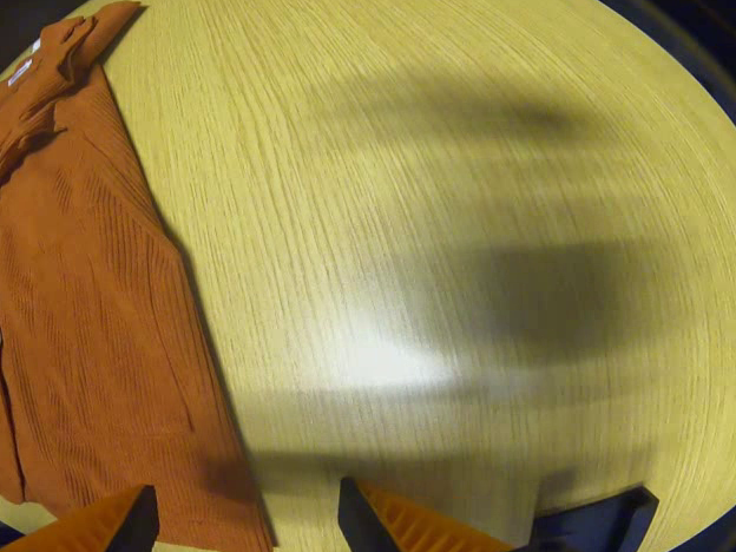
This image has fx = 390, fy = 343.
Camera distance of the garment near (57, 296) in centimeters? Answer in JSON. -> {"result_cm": 17.1}
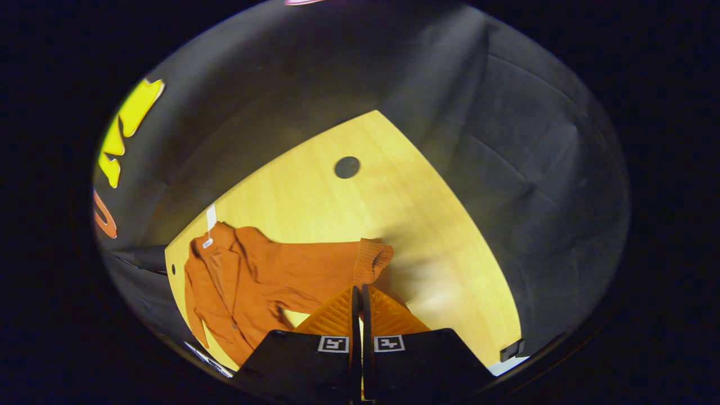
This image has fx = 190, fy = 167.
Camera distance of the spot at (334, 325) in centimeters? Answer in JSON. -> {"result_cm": 8.0}
